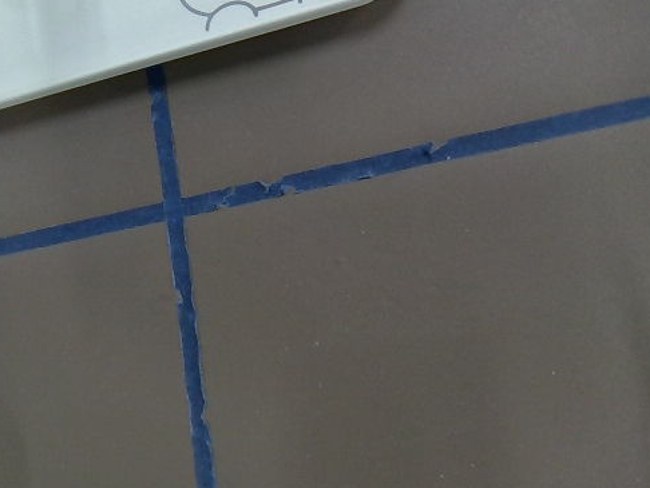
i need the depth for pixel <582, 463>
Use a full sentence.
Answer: The estimated depth of pixel <582, 463> from the camera is 262mm.
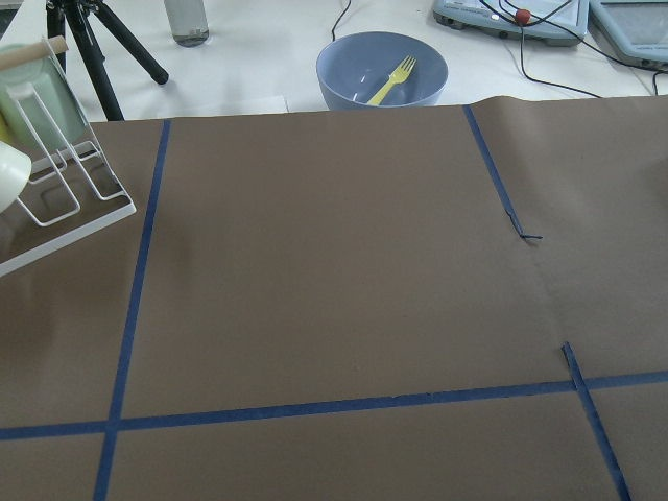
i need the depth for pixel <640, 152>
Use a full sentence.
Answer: The estimated depth of pixel <640, 152> from the camera is 607mm.
